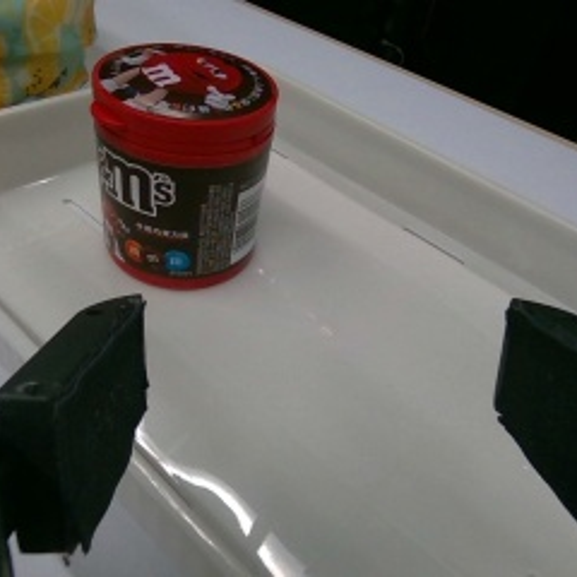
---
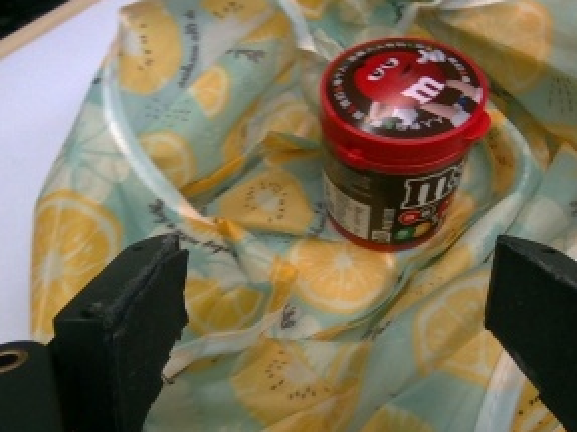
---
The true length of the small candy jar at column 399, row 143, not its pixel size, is 4in.
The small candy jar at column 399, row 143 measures 2in across.
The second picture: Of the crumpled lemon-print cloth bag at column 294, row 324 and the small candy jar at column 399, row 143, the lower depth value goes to the small candy jar.
